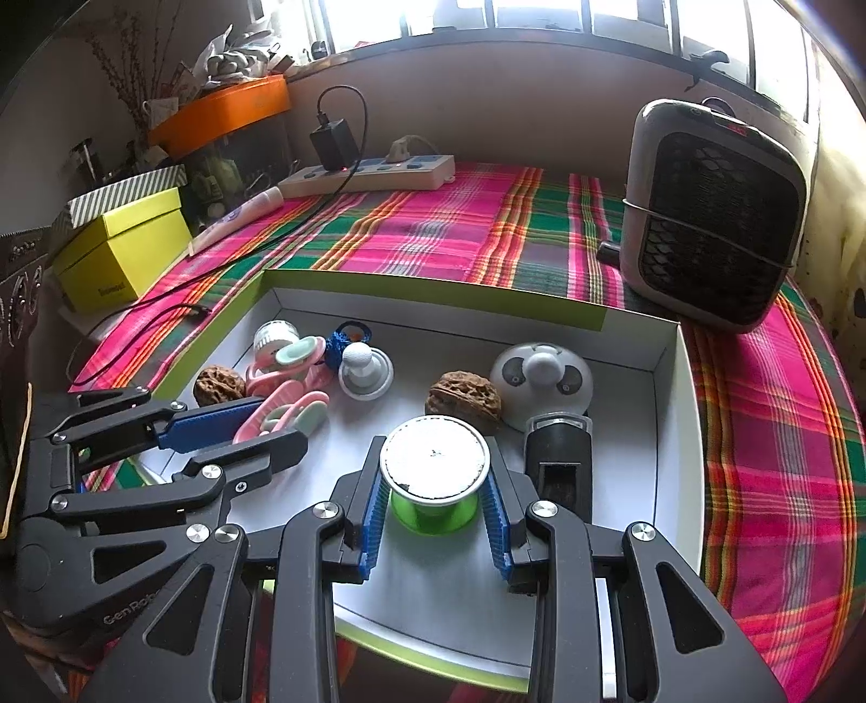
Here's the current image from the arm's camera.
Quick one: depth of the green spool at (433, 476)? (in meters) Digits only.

0.094

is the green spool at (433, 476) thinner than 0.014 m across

No

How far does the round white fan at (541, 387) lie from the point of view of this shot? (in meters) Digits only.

0.129

